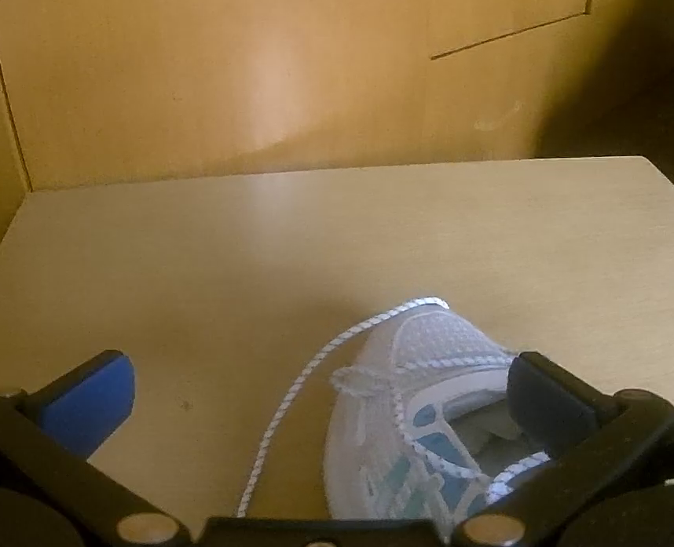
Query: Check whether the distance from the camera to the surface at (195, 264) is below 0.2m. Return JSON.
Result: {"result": false}
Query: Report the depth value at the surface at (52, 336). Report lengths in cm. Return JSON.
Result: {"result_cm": 37.1}
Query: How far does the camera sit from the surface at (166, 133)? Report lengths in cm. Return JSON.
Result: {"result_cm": 50.2}
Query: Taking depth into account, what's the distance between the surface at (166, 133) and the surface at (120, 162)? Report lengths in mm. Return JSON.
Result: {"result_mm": 52}
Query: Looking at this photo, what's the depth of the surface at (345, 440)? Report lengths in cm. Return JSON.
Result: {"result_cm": 26.6}
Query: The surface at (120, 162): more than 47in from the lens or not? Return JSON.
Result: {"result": false}
